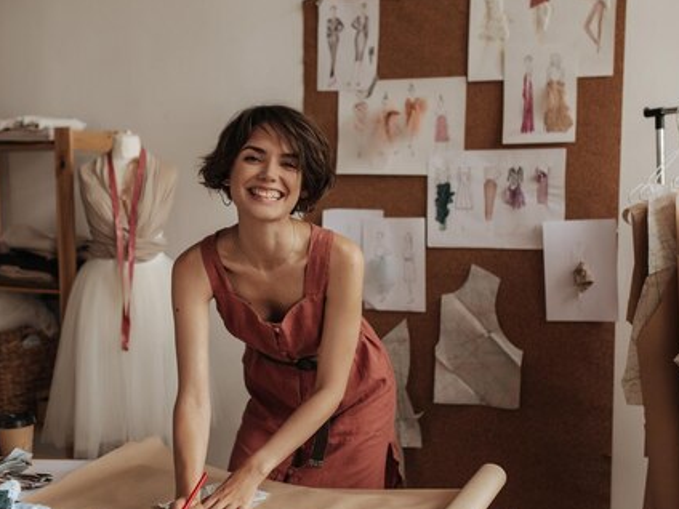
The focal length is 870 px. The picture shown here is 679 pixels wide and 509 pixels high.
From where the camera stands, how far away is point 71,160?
115 inches

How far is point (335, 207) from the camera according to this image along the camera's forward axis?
2913 mm

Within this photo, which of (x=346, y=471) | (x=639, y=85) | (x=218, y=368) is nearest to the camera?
(x=346, y=471)

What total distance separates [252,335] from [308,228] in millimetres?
287

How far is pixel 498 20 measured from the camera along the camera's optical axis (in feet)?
8.78

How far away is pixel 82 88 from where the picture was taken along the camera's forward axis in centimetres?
328

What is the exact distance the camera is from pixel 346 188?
9.51ft

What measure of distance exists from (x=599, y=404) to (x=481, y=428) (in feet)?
1.22

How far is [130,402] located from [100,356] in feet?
0.60

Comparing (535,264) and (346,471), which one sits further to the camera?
(535,264)

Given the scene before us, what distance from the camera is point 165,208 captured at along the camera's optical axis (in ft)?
9.65

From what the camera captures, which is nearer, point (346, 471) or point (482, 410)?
point (346, 471)

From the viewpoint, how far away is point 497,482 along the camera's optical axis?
1617mm

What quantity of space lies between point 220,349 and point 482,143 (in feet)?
3.88

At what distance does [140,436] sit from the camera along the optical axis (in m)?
2.87

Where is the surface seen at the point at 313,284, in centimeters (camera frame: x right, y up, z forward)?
(-6, -7, 195)

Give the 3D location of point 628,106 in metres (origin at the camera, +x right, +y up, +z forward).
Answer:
(0.84, 0.43, 2.58)

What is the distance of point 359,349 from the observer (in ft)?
7.20

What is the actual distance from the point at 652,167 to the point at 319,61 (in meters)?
1.10

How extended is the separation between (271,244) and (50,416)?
56.3 inches

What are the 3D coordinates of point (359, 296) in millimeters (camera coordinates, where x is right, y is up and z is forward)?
(45, -95, 1959)

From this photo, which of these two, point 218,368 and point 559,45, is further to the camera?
point 218,368

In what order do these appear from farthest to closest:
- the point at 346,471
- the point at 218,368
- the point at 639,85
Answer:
the point at 218,368
the point at 639,85
the point at 346,471
